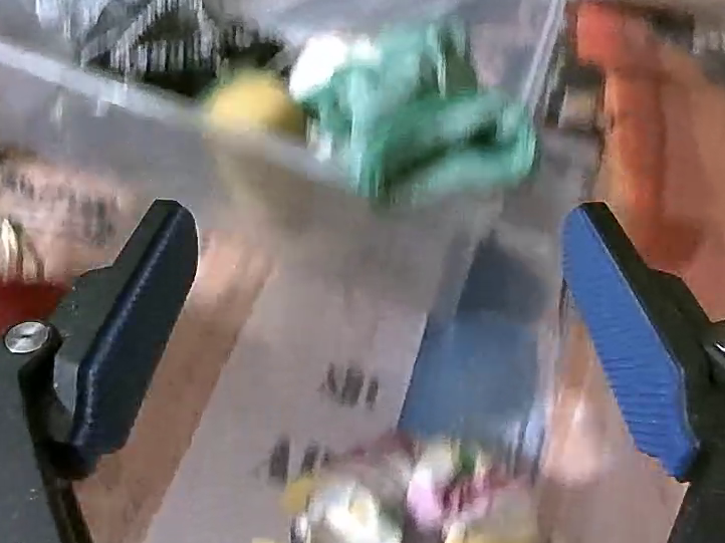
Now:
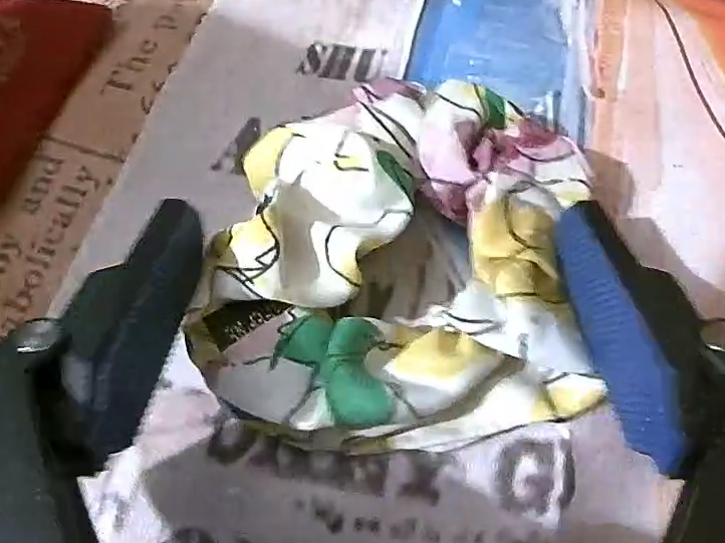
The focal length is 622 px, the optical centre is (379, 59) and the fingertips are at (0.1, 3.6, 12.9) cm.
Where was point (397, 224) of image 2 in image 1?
out of view
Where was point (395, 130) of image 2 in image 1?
[391, 482]
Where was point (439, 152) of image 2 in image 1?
[422, 499]
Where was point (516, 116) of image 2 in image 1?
[482, 468]
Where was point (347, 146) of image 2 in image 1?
[357, 496]
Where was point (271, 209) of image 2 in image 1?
out of view
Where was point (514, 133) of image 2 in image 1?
[479, 483]
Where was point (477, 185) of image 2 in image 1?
[447, 521]
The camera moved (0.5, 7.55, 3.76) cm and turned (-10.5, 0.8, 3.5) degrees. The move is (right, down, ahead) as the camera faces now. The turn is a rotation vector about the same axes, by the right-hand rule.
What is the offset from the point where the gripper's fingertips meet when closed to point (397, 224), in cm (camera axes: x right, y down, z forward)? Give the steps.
Same point in image 1: out of view, so can't triangulate
Depth ≈ 11.0 cm
Right of the camera = (x - centre x) · depth / focal length = (397 - 379) · 11.0 / 622 = 0.3 cm
Down from the camera = (y - centre y) · depth / focal length = (224 - 59) · 11.0 / 622 = 2.9 cm
Offset = (right, down, depth) - fingertips = (0.3, 2.9, 11.0) - (0.1, 3.6, 12.9) = (0.2, -0.7, -1.9) cm
Between the fingers? maybe
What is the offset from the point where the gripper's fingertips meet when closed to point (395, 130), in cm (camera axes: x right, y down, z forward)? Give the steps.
Same point in image 1: (391, 482)
Lens distortion: too large to triangulate
Depth ≈ 12.5 cm
Right of the camera = (x - centre x) · depth / focal length = (395 - 379) · 12.5 / 622 = 0.3 cm
Down from the camera = (y - centre y) · depth / focal length = (130 - 59) · 12.5 / 622 = 1.4 cm
Offset = (right, down, depth) - fingertips = (0.3, 1.4, 12.5) - (0.1, 3.6, 12.9) = (0.2, -2.2, -0.4) cm
Between the fingers? no
